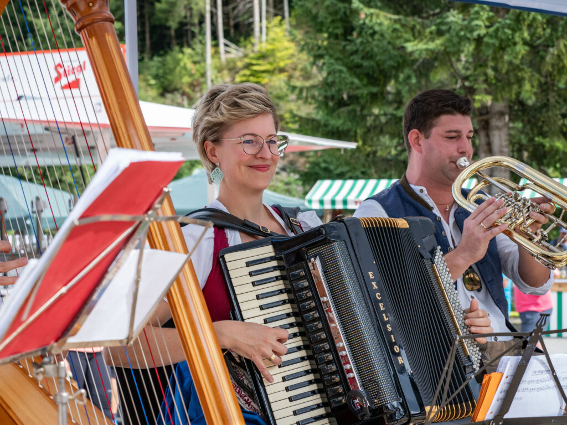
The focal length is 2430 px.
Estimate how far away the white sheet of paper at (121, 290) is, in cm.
414.4
